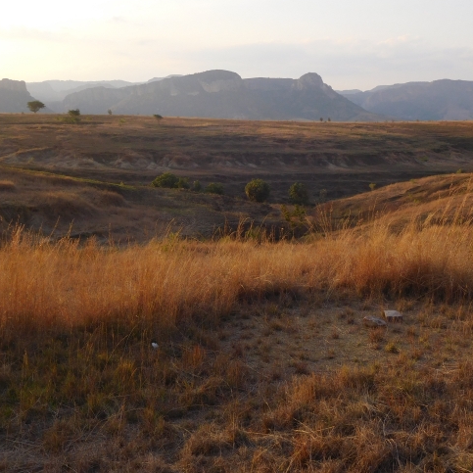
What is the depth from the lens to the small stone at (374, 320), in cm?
469.5
